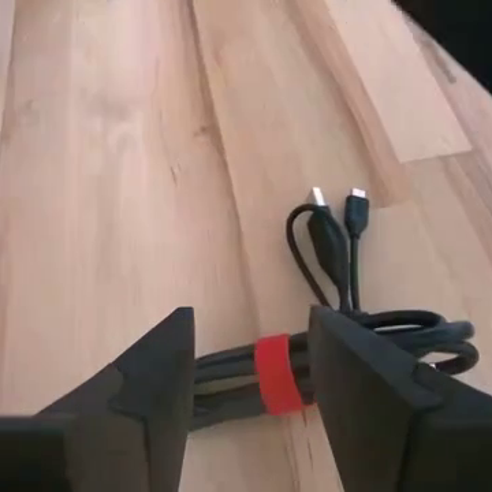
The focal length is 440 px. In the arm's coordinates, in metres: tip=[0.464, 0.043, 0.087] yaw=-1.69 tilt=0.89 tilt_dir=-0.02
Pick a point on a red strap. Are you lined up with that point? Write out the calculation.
Red strap: pixel (274, 372)
Where the gripper would land if it went straight down: (261, 385)
Offset right in the image ≈ 0.005 m
Offset up in the image ≈ 0.005 m
Image right, in the arm's axes = (cos(yaw), sin(yaw)) = (cos(-1.69), sin(-1.69)) = (-0.119, -0.993)
Image up, in the arm's axes = (-sin(yaw), cos(yaw)) = (0.993, -0.119)
Move = offset right × image right + offset up × image up = 0.005 × (-0.119, -0.993) + 0.005 × (0.993, -0.119) = (0.004, -0.006) m
New position = tip + move = (0.464, 0.043) + (0.004, -0.006) = (0.468, 0.037) m
Length of the move = √(0.004² + (-0.006)²) = 0.007 m
Lined up (within 0.02 m)? 0.007 < 0.02, so yes
